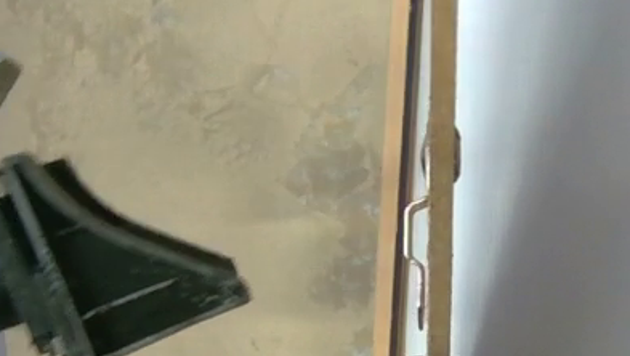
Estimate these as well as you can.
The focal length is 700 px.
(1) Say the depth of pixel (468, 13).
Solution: I'd say 422 mm.
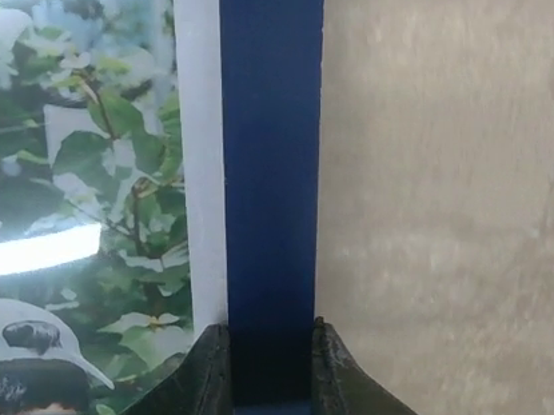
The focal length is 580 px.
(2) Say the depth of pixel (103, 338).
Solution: I'd say 146 mm.
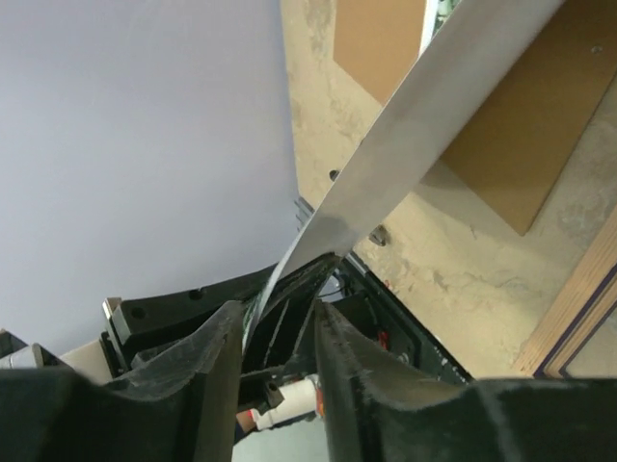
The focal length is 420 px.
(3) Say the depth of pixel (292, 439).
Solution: I'd say 2760 mm.
